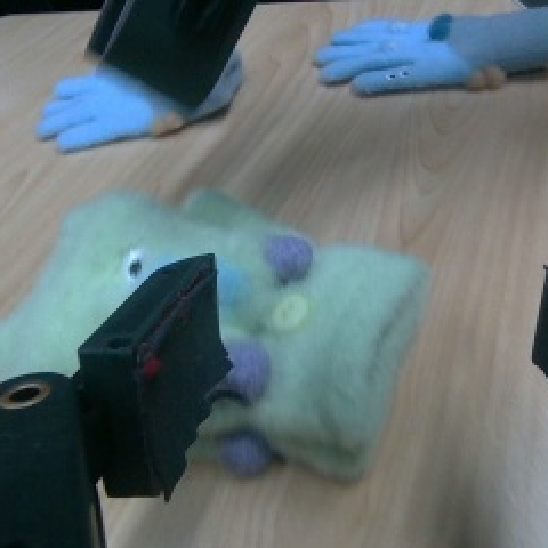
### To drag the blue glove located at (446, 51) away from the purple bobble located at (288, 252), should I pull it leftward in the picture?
no

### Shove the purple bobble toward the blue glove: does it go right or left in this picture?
right

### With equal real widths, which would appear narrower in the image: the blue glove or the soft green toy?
the blue glove

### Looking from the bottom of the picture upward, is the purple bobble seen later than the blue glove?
no

